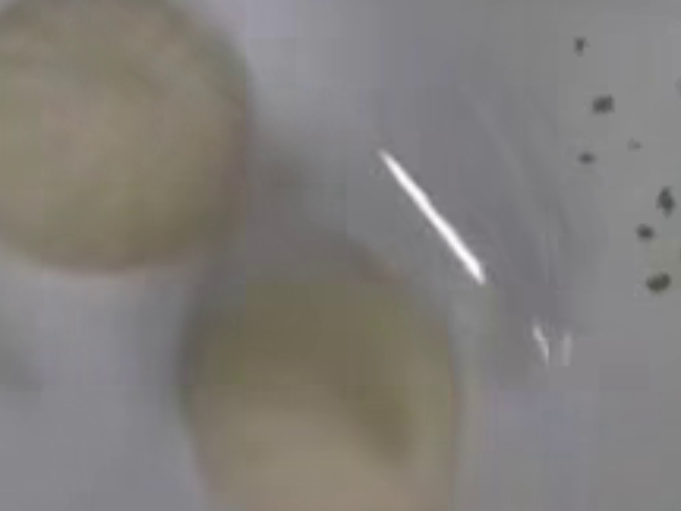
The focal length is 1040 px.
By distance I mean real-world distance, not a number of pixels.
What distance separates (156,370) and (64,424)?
0.101 feet

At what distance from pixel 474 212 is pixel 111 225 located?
0.112 m

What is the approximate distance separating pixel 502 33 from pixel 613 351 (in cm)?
11.3

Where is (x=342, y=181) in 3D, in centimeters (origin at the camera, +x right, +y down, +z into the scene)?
(0.0, -2.2, 32.1)

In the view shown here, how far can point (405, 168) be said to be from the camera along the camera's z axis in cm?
32.5

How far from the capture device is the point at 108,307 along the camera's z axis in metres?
0.296

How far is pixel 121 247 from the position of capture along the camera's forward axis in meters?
0.299

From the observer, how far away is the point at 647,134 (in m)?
0.371

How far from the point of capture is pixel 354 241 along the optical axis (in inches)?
12.64

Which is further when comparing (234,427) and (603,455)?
(603,455)

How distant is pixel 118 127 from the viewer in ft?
0.987

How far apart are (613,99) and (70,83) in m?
0.184

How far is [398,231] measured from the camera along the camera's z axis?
12.78 inches

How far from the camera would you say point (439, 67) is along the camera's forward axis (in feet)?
1.068

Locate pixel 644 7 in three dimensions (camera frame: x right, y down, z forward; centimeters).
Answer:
(10.4, -8.4, 37.8)

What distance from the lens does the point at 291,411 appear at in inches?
12.23

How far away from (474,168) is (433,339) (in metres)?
0.054

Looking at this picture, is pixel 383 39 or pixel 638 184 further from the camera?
pixel 638 184

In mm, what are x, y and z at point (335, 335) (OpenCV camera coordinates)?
(-2, 25, 318)

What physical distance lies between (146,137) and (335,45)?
63 millimetres
